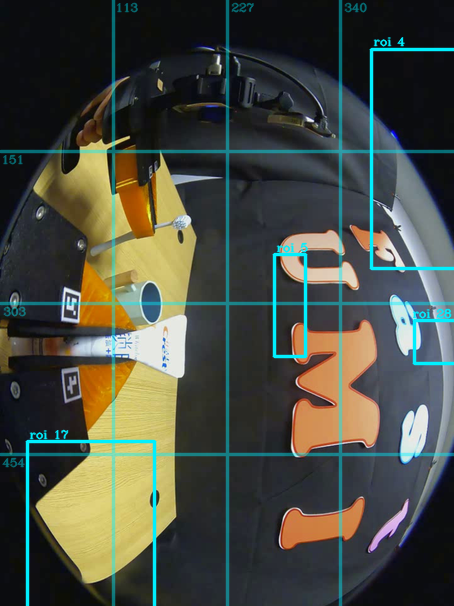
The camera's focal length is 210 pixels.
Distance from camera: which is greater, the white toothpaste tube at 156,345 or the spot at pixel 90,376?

white toothpaste tube at 156,345

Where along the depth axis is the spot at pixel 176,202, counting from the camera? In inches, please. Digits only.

24.0

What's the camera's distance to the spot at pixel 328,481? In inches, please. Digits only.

10.7

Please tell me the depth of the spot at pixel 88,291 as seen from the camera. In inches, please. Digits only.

3.1

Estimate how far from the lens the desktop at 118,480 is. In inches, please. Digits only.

7.8

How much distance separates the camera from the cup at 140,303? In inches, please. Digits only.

10.3

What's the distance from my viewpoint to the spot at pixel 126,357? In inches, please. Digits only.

4.5

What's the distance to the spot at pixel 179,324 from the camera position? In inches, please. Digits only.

6.9

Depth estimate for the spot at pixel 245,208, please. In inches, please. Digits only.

31.4

